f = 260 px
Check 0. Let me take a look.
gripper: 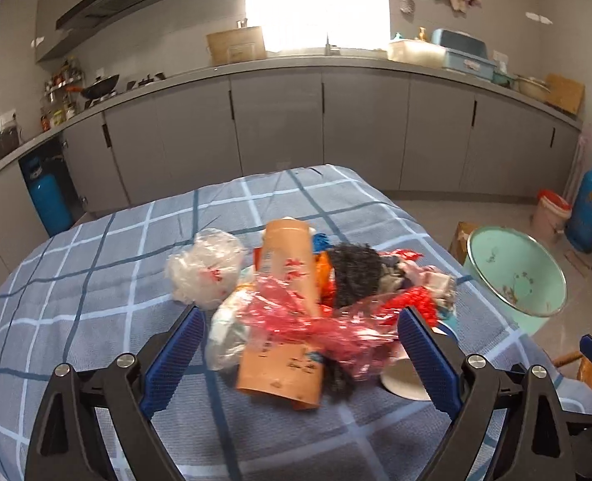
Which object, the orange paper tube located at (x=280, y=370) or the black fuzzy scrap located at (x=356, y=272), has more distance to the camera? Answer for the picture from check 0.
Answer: The black fuzzy scrap
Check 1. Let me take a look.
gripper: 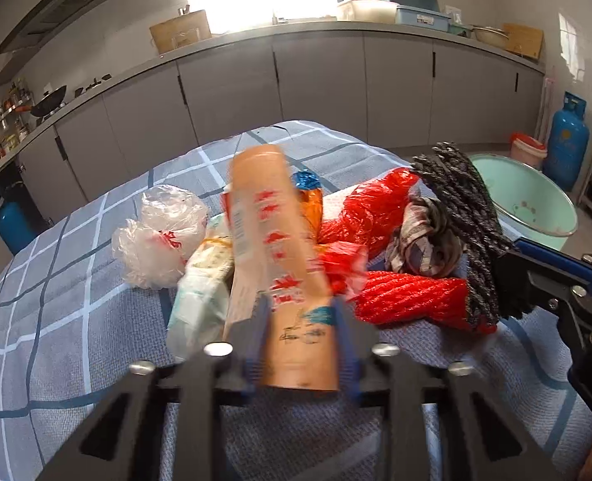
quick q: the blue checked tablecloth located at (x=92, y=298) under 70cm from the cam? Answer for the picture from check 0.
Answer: Yes
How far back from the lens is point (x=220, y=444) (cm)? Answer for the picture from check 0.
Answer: 15.8cm
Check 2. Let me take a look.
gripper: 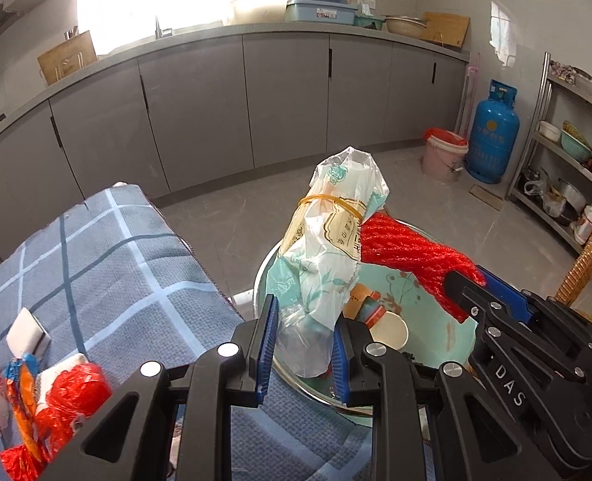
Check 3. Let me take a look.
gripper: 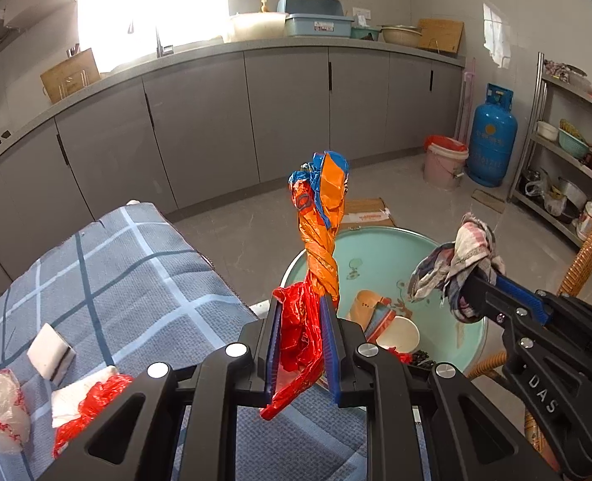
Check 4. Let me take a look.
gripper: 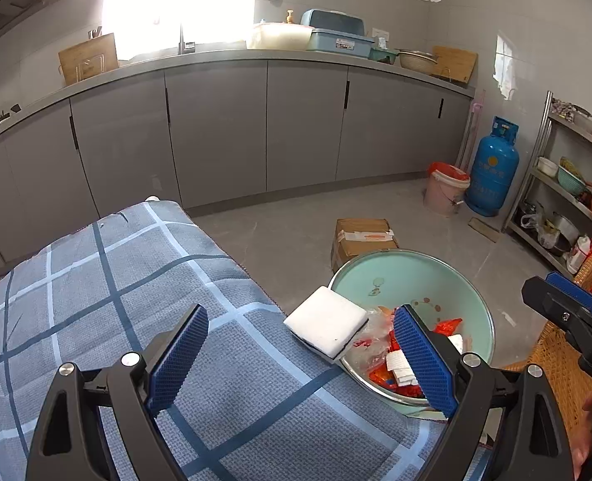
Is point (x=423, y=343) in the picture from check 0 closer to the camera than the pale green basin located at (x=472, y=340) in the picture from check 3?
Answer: Yes
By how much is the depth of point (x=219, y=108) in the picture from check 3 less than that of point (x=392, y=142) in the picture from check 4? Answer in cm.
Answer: 47.0cm
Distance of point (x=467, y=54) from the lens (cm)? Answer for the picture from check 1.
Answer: 91.0cm
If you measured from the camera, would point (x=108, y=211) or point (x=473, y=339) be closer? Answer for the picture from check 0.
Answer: Point (x=473, y=339)
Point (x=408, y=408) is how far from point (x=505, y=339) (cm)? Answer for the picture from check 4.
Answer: 94.5cm
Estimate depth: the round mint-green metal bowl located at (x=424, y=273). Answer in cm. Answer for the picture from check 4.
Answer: 34.3cm
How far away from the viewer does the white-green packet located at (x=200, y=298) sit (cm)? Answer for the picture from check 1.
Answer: 12.8cm
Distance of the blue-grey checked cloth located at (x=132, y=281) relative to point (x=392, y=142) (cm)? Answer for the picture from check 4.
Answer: 153.3cm
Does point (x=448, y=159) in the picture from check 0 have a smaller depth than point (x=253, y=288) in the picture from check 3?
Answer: No
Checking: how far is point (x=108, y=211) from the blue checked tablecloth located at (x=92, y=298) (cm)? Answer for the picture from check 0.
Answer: 153.8cm
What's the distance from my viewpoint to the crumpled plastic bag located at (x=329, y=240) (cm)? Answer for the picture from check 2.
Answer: 11.8cm
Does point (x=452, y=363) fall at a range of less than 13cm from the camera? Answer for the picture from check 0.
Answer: Yes
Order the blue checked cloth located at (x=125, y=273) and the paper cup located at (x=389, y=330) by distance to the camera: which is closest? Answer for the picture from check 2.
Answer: The blue checked cloth
